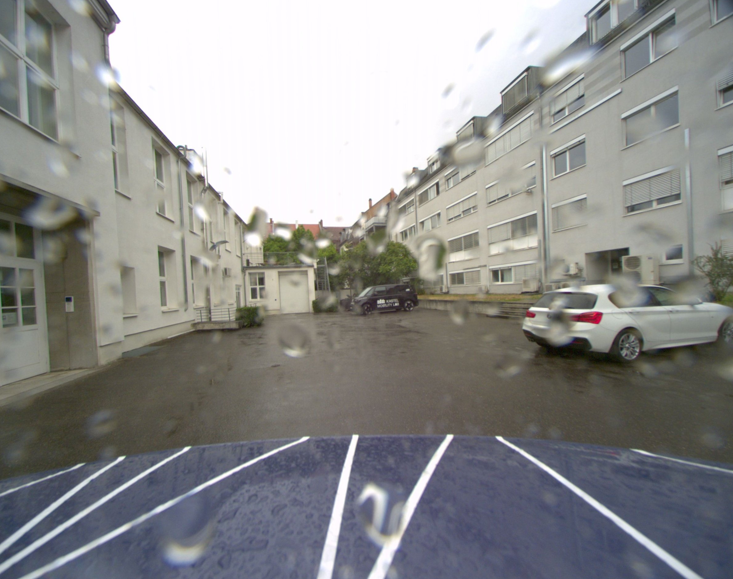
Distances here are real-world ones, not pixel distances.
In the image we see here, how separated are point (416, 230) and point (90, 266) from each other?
29603mm

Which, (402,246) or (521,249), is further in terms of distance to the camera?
(402,246)

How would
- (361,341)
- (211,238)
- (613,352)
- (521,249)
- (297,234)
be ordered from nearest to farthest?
(613,352)
(361,341)
(211,238)
(521,249)
(297,234)

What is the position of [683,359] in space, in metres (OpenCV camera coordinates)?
(6.25, 1.39, 5.76)

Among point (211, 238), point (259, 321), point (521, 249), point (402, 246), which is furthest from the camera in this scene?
point (402, 246)

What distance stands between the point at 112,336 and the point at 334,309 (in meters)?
15.7

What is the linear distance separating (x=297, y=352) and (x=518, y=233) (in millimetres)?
17893

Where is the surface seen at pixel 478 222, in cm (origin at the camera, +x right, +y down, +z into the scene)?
(884, -529, 2274)

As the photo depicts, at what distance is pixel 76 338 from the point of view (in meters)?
5.84

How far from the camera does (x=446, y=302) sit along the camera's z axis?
58.4ft

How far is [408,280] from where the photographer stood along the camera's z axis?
3523 centimetres

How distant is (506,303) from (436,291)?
1392cm

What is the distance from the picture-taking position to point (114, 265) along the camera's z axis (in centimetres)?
675

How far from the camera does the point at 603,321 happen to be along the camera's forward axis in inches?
202

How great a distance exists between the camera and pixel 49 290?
5713 millimetres

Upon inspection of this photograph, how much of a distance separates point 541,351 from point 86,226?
32.7 ft

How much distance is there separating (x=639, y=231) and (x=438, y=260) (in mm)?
16401

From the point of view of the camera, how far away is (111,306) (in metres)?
6.60

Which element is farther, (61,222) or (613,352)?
(61,222)

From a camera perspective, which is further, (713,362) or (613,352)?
(713,362)

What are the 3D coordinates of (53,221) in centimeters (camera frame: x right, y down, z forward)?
(-626, -135, 537)

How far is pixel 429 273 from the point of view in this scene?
3017 centimetres

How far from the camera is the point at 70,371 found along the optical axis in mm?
5777
